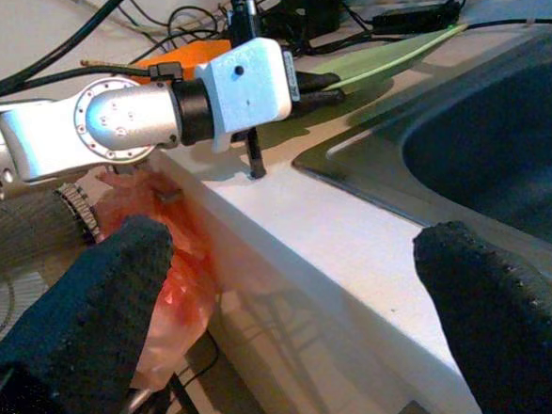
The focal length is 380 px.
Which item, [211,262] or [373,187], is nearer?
[373,187]

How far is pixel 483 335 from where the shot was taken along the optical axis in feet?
0.241

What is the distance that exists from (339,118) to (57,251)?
15.69 inches

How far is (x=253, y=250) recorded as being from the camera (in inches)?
12.21

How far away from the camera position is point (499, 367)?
6.9 cm

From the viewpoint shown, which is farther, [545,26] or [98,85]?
[545,26]

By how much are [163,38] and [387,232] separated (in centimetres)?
78.7

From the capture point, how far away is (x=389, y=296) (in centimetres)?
19.4

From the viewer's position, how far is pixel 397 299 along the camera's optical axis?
0.628 ft

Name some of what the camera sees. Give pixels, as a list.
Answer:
- plate (393, 52)

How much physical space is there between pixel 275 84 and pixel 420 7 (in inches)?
21.29

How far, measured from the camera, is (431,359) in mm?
165

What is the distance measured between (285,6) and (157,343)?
2.244ft

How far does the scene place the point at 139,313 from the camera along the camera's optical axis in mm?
83

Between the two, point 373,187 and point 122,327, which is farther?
point 373,187

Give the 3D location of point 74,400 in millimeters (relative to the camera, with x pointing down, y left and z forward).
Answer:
(32, 33, 62)

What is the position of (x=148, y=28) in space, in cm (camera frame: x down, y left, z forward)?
(-39.1, 28.0, 81.0)

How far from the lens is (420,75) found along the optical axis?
0.451 meters
